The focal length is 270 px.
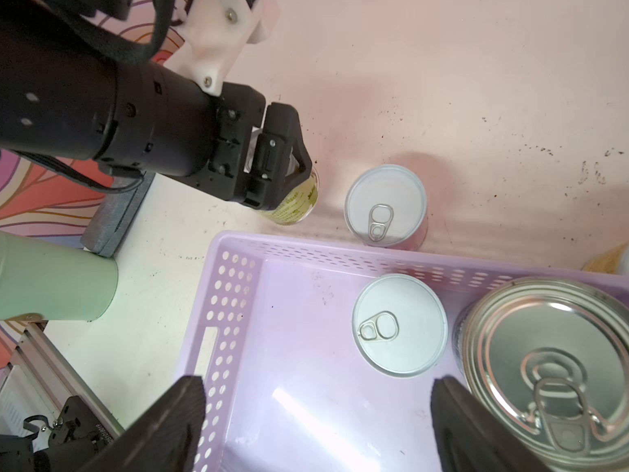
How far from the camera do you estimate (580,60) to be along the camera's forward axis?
275 mm

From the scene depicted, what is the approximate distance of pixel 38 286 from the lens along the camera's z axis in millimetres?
374

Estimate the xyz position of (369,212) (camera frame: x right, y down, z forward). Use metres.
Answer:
(0.052, -0.021, 0.260)

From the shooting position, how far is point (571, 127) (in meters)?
0.263

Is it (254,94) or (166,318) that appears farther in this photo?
(166,318)

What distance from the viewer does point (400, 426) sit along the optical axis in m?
0.254

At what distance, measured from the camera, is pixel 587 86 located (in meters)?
0.266

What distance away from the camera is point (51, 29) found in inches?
4.22

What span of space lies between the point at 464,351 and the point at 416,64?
1.097 feet

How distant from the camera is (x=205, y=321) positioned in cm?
28.3

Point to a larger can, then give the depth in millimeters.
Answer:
(562, 368), 140 millimeters

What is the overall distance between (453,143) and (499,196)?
7.6cm

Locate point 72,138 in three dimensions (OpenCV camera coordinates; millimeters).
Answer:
(-107, -40, 124)

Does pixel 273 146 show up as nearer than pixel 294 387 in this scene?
Yes

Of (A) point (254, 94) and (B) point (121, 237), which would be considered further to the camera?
(B) point (121, 237)

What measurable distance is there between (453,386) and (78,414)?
0.538 m

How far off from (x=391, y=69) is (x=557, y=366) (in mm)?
351

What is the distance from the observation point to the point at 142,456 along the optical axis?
0.240 feet

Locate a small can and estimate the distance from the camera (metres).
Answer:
(399, 325), 0.221 metres
